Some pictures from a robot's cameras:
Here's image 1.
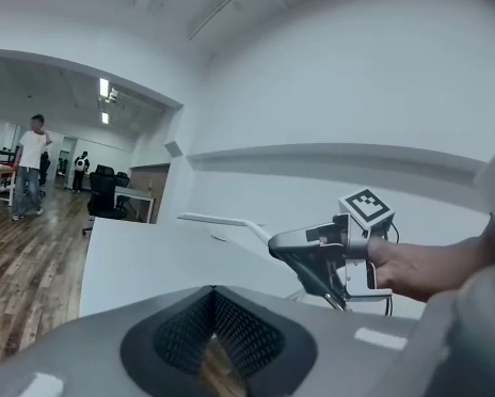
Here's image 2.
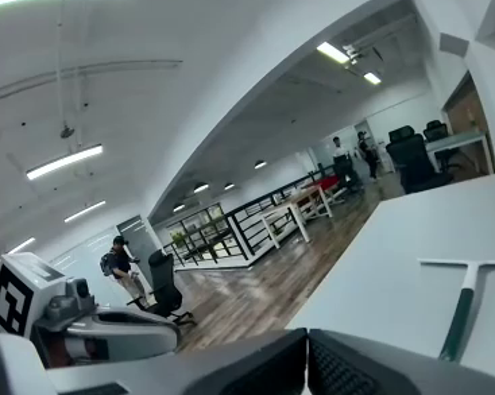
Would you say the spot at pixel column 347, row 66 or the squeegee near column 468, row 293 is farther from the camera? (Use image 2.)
spot at pixel column 347, row 66
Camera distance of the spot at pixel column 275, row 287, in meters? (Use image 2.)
2.33
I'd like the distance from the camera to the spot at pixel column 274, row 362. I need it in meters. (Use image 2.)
0.07
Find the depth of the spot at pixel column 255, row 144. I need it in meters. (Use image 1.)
1.15
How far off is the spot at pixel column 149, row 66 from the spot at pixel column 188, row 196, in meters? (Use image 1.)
1.73
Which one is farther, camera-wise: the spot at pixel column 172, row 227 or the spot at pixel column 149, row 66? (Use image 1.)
spot at pixel column 149, row 66
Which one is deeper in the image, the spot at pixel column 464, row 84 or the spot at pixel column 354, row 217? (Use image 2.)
spot at pixel column 354, row 217
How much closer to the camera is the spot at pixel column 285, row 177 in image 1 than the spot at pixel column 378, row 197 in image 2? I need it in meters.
2.67
